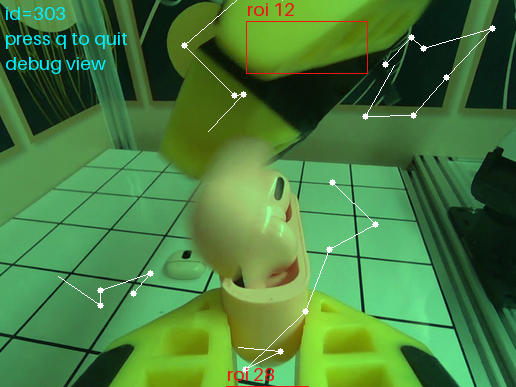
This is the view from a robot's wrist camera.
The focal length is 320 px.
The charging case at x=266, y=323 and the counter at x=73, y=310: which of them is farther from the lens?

counter

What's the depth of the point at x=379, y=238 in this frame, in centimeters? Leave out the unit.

49.1

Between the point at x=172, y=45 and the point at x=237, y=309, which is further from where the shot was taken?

point at x=172, y=45

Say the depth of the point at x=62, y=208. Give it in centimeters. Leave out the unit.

59.0

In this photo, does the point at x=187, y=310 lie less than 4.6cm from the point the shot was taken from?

no

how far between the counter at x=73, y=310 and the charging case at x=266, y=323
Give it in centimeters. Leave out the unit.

41.9

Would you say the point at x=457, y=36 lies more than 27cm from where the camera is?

yes

